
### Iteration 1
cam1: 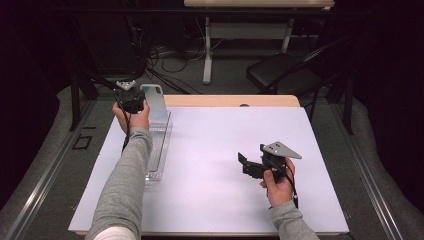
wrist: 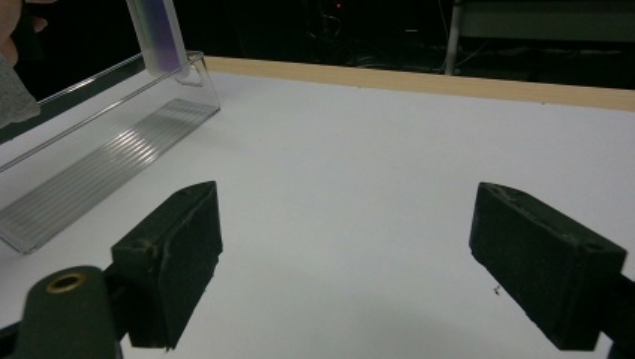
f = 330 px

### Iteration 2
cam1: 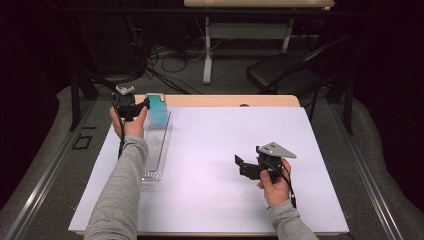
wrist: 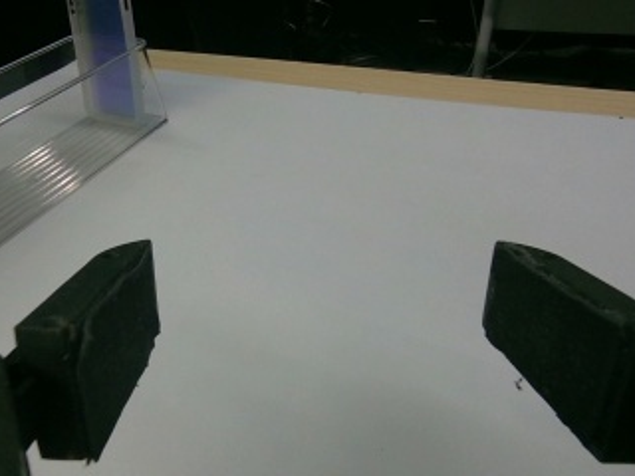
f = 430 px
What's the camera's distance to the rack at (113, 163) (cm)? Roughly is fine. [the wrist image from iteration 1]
35 cm.
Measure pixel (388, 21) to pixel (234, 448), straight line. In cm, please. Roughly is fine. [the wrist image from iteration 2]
179 cm.
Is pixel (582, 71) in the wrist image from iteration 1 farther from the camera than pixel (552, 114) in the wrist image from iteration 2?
Yes.
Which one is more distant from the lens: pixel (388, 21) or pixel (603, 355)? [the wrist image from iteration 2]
Pixel (388, 21).
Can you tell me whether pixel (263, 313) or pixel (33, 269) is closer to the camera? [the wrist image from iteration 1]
Pixel (263, 313).
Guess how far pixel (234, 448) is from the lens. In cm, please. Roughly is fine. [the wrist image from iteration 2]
18 cm.
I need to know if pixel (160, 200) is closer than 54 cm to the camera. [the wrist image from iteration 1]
Yes.
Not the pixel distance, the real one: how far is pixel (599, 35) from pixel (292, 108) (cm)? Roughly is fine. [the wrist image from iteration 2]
141 cm.
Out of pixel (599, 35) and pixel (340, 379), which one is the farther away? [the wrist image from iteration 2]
Pixel (599, 35).
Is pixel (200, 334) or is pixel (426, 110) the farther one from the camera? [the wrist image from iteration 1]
Pixel (426, 110).
